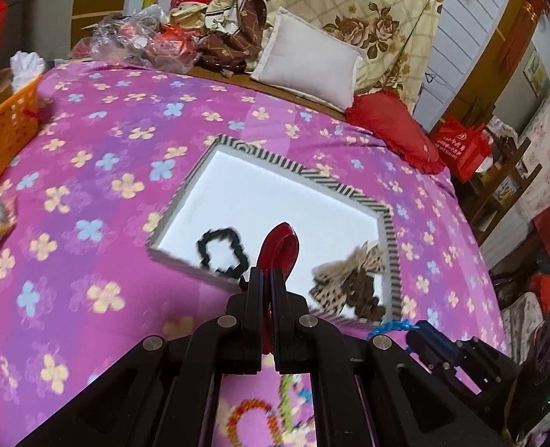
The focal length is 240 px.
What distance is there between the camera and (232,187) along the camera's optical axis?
0.350 m

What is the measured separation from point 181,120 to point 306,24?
0.751 meters

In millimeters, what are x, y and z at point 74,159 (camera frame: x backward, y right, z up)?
(-273, -320, 102)

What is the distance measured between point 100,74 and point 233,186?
546mm

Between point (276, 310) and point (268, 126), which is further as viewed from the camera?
point (268, 126)

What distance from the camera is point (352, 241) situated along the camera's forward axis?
37.5 centimetres

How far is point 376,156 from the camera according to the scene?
2.031 feet

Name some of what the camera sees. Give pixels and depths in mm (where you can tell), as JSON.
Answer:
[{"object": "blue bead bracelet", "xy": [395, 326]}, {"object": "red satin bow", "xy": [281, 246], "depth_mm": 142}, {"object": "leopard-print bow", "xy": [348, 279], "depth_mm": 295}, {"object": "black scrunchie", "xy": [223, 254], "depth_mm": 282}]

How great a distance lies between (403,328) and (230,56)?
33.09 inches

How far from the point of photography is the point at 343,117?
0.806 meters

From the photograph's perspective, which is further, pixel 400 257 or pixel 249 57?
pixel 249 57

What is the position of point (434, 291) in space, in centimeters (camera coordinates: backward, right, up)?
(-38.7, 32.1, -13.6)

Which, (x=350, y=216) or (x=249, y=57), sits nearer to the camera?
(x=350, y=216)

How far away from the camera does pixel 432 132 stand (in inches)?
45.98

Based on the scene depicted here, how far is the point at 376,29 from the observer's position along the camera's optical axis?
27.43 inches

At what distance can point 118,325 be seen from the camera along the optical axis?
0.622 ft

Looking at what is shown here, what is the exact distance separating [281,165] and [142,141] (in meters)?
0.246

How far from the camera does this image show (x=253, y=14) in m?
0.619
